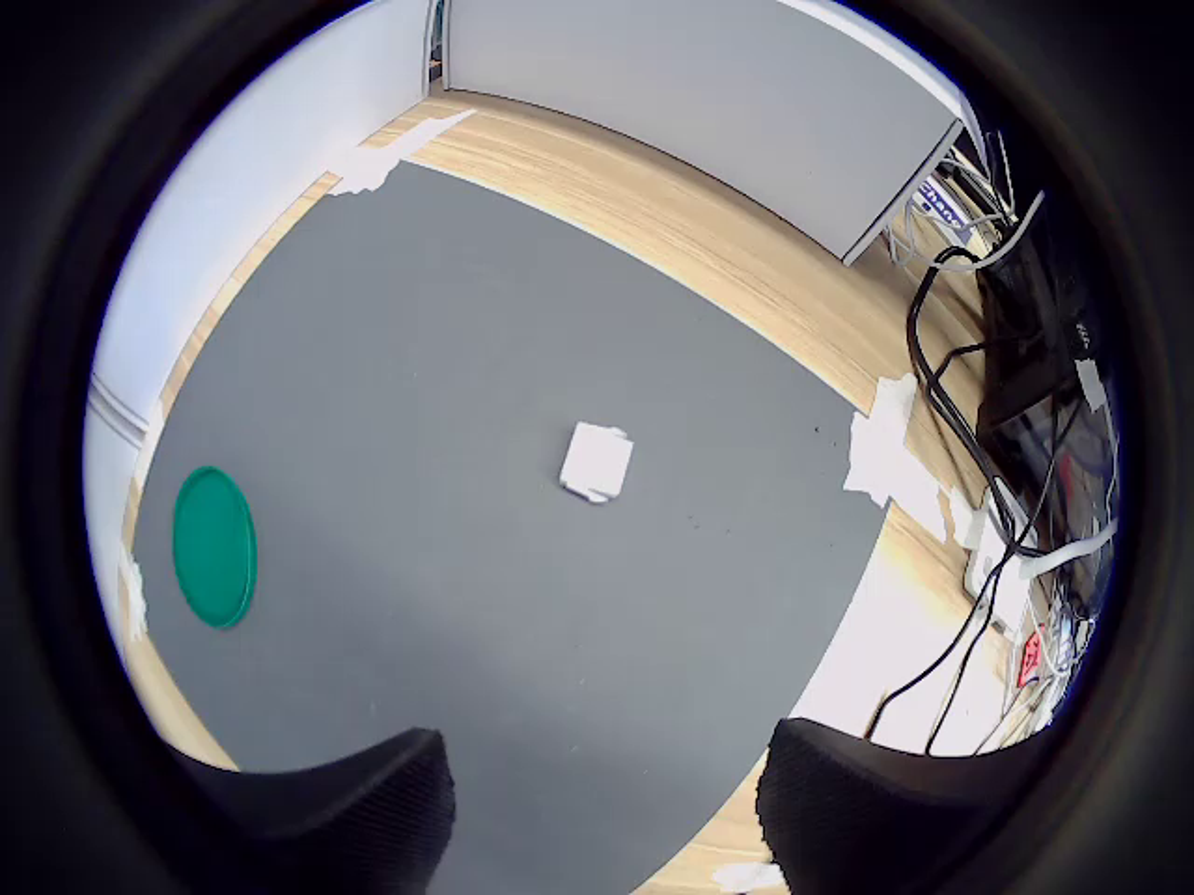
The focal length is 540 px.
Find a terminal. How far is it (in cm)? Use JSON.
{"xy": [597, 465], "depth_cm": 21.4}
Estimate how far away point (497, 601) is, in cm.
20.5
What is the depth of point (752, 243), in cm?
26.9
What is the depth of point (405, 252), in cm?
24.2
